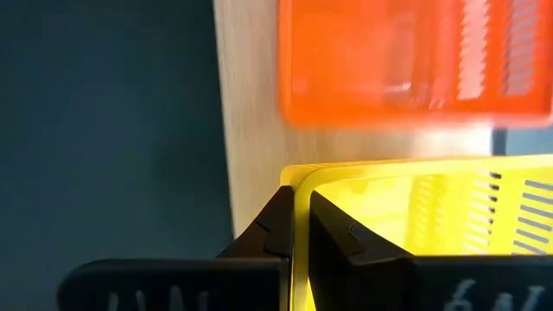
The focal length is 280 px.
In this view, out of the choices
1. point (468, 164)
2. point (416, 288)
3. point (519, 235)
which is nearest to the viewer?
point (416, 288)

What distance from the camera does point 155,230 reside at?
0.20 metres

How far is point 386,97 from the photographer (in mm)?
193

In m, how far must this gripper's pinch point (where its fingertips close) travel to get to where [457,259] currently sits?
0.07

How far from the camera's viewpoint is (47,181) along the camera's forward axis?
18.4cm

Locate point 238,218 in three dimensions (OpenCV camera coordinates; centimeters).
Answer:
(-2.5, 4.0, 18.1)

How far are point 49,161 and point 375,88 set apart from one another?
0.22 m

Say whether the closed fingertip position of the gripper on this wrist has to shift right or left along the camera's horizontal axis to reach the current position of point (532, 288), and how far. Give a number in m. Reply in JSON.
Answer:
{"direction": "right", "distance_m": 0.023}

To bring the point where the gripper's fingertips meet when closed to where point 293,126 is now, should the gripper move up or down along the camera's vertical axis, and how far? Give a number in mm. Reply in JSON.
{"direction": "up", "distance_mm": 37}

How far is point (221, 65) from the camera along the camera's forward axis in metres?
0.17

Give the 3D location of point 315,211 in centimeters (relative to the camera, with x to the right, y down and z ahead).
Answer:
(1.1, 1.6, 8.3)

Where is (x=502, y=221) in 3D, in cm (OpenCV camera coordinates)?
(12.5, 3.6, 15.4)

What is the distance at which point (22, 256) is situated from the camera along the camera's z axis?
186 mm

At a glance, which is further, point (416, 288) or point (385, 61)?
point (385, 61)

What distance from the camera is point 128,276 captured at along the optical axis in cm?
3.3

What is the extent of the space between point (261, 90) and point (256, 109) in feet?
0.04

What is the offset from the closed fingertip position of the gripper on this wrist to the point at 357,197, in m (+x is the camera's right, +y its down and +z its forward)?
(0.039, 0.007, 0.065)

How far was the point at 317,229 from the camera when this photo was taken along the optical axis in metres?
0.08

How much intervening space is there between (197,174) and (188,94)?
0.06 m

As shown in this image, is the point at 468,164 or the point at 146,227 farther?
the point at 146,227

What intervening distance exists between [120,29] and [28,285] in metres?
0.18

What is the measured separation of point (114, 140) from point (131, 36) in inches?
2.78

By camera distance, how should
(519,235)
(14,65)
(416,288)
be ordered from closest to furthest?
(416,288) → (519,235) → (14,65)

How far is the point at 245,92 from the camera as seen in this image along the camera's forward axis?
0.559 feet

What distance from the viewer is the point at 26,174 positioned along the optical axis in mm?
181

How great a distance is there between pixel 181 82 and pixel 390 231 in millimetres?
174

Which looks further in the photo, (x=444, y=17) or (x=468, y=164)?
(x=444, y=17)
